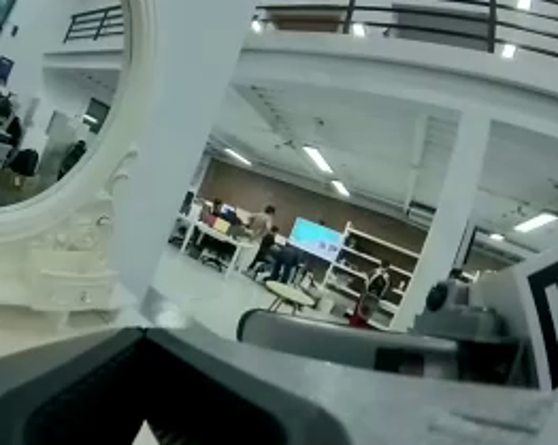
<question>How far off is the spot at (x=52, y=211) from the spot at (x=184, y=9)?
[A] 1429 mm
[B] 364 mm
[C] 574 mm
[D] 906 mm</question>
<answer>C</answer>
<question>Which is closer to the camera if you compare the spot at (x=137, y=124) and the spot at (x=62, y=309)?
[A] the spot at (x=62, y=309)
[B] the spot at (x=137, y=124)</question>
<answer>A</answer>
<question>Find the depth of the spot at (x=52, y=211).
[A] 506 mm
[B] 295 mm</question>
<answer>A</answer>
<question>I'd like to know the distance between the spot at (x=137, y=124) and the spot at (x=64, y=294).
[A] 247 mm
[B] 917 mm
[C] 592 mm
[D] 383 mm</question>
<answer>D</answer>
<question>What's the camera's distance to the spot at (x=64, y=294)?
[A] 241 mm
[B] 460 mm</question>
<answer>B</answer>
<question>how far is it the spot at (x=62, y=309) to the spot at (x=120, y=77)
[A] 495 mm
[B] 50 mm
[C] 230 mm
[D] 107 mm</question>
<answer>A</answer>
